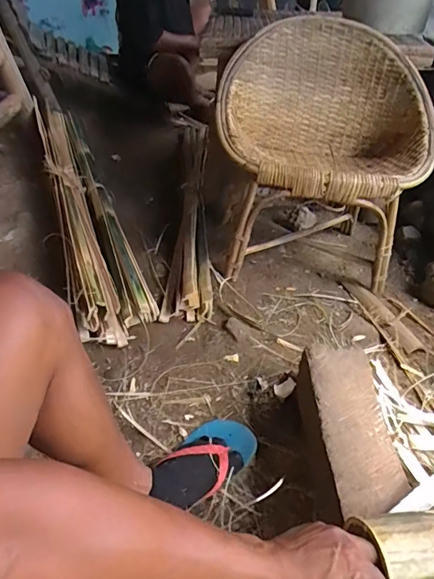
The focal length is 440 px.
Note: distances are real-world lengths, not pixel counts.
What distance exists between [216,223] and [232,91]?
1.510 feet

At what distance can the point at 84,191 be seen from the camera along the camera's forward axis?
1.450 m

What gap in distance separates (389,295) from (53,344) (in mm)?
1055

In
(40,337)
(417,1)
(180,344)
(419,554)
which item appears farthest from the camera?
(417,1)

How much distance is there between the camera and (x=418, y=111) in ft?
3.846

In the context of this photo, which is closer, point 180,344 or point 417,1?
point 180,344

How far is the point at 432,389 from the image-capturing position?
941mm

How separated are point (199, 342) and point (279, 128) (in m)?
0.705

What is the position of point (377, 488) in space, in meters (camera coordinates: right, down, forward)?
(0.217, 0.270, 0.606)

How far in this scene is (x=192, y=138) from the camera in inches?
83.53

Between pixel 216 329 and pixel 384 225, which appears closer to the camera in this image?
pixel 216 329

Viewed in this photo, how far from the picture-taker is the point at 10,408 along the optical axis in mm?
382

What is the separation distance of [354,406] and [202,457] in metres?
0.259

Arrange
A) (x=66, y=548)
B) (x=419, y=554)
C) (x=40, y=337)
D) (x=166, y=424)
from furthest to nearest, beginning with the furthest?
(x=166, y=424)
(x=419, y=554)
(x=40, y=337)
(x=66, y=548)

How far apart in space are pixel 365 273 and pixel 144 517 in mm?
1170

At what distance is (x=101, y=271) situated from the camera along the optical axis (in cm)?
103.2

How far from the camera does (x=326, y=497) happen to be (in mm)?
731

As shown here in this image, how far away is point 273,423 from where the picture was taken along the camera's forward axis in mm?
825

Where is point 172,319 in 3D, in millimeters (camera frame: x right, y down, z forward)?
(-104, 69, 1038)

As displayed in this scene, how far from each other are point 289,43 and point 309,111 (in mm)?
204

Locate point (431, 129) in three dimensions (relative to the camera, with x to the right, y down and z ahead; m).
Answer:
(0.560, -0.418, 1.144)

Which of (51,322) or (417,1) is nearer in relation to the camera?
(51,322)

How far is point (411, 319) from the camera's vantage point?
1197 mm
